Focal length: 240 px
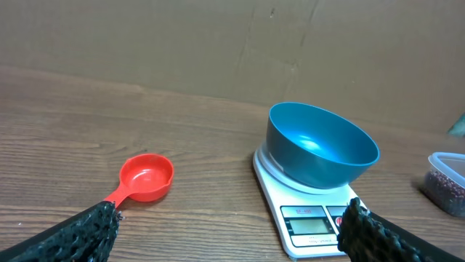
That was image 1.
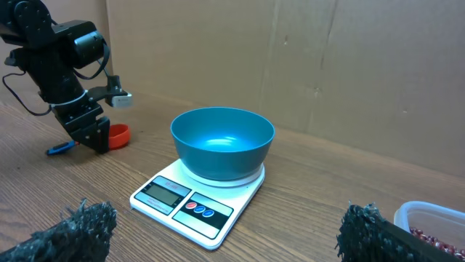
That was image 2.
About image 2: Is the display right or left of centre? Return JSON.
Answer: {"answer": "left"}
